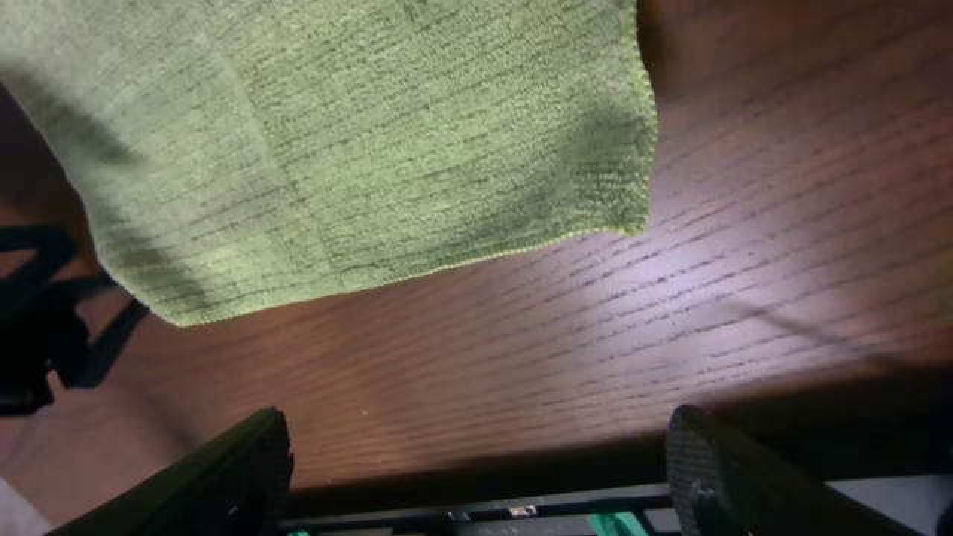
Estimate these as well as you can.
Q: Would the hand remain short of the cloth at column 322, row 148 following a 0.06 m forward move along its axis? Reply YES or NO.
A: YES
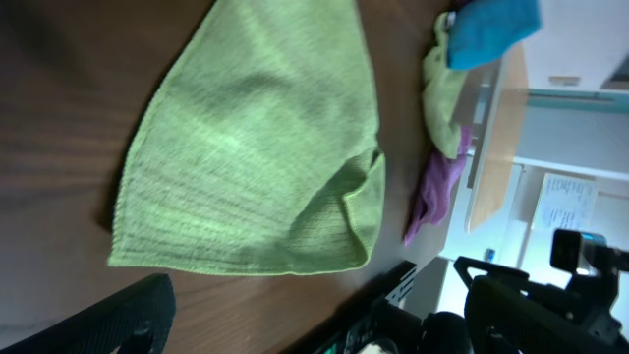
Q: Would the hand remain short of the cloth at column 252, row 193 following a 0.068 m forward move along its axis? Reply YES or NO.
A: YES
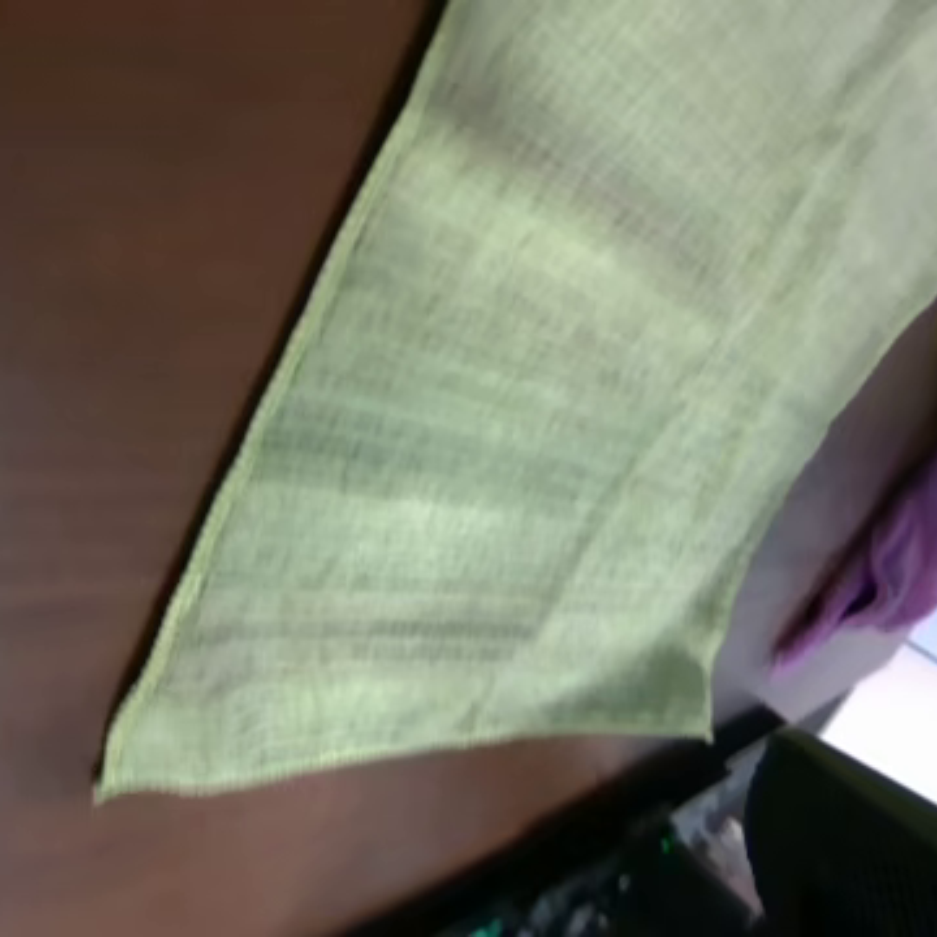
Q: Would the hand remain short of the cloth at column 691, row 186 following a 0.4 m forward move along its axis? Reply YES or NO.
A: NO
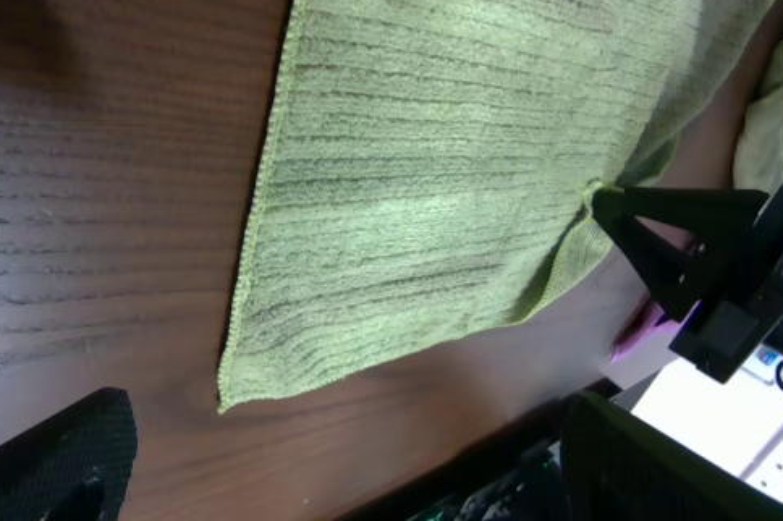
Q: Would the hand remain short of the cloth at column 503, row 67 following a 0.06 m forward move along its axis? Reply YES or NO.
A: YES
